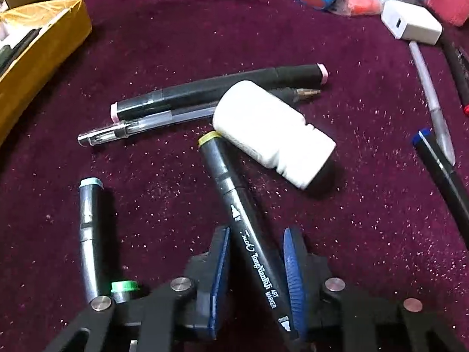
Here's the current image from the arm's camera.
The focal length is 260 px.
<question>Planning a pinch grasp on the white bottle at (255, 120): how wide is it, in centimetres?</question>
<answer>Roughly 3.3 centimetres.</answer>
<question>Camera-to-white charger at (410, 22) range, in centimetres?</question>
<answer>Roughly 20.3 centimetres.</answer>
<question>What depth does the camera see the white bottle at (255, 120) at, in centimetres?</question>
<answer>Roughly 12.8 centimetres.</answer>
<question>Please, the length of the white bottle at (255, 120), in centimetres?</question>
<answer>Roughly 6.1 centimetres.</answer>
